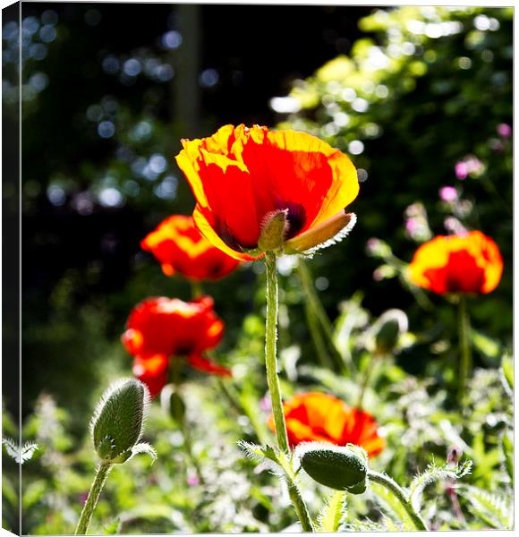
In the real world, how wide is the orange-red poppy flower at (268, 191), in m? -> 0.090
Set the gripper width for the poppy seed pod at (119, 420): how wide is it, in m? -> 0.027
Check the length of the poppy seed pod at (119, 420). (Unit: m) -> 0.045
